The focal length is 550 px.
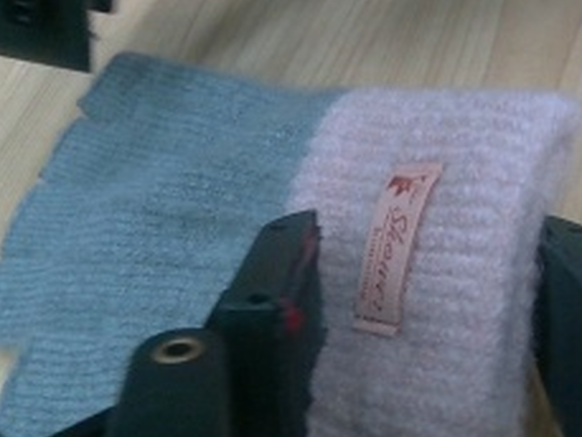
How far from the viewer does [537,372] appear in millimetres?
88

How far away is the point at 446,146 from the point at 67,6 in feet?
0.314

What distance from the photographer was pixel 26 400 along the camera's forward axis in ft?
0.462

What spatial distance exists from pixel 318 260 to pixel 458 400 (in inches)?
1.31

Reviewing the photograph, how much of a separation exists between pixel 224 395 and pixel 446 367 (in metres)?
0.039

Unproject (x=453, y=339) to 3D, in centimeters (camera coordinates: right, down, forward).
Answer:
(2.6, 1.9, 8.5)

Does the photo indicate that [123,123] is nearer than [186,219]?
No

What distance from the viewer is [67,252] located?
17.0cm

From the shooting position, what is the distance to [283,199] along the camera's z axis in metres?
0.138

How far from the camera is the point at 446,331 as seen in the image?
0.283ft

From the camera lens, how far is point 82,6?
139mm

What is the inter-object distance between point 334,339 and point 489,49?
0.099 meters

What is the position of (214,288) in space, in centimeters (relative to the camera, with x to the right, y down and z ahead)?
(-1.7, 1.7, 13.4)

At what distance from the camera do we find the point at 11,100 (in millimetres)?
242

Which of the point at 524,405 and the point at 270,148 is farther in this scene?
the point at 270,148

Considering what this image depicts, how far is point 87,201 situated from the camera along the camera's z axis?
0.179m

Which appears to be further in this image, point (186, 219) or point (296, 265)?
point (186, 219)

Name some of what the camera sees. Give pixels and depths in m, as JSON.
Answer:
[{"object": "pale pink cuff", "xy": [443, 252], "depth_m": 0.090}]
